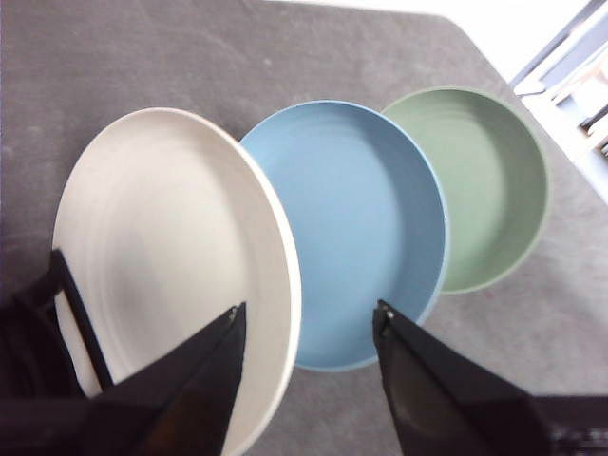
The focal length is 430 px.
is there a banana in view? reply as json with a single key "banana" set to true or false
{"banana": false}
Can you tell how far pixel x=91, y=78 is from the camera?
445 mm
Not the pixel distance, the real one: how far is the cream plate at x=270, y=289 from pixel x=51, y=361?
178 mm
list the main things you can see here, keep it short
cream dish, blue dish, green dish, black gripper fingers, dark grey surface
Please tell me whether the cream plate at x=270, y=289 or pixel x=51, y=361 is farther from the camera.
Pixel x=51, y=361
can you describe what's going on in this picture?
three round dishes in cream, blue and green sit in an overlapping row on a dark grey surface. black gripper fingers reach in from the bottom edge, and there's another black piece by the cream dish on the left. the top right corner is bright, with some blurry stuff in the background.
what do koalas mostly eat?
koalas mostly eat eucalyptus leaves.
